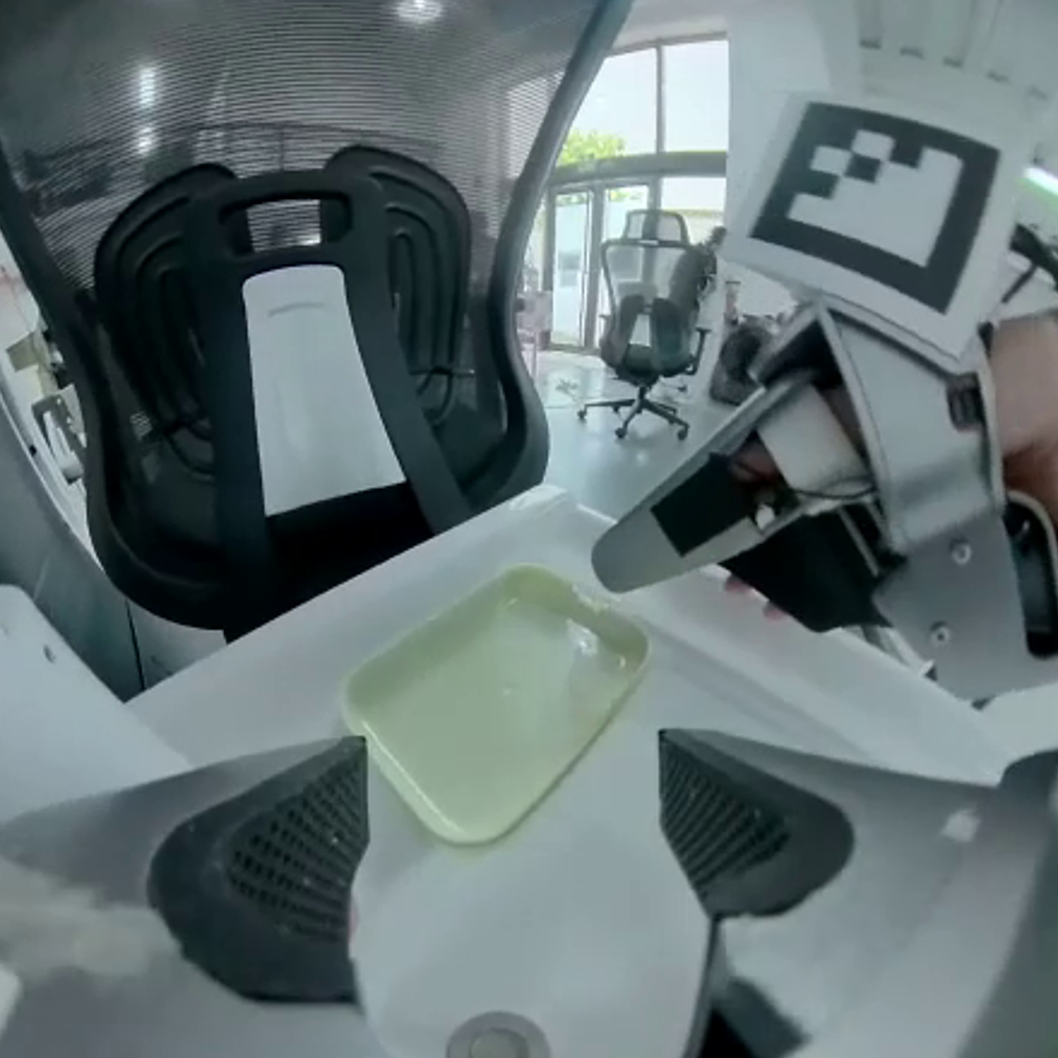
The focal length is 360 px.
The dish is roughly 0.083 metres across.
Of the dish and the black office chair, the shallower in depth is the dish.
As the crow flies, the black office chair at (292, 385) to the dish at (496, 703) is 0.219 metres.
